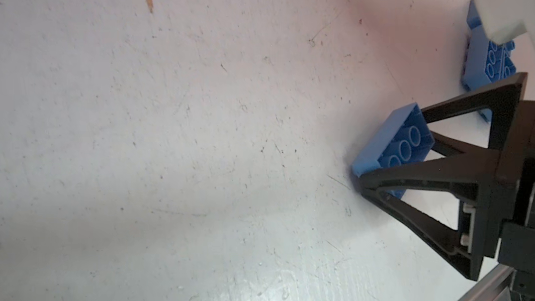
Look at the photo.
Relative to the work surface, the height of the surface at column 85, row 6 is 0.000 m.
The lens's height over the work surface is 0.151 m.
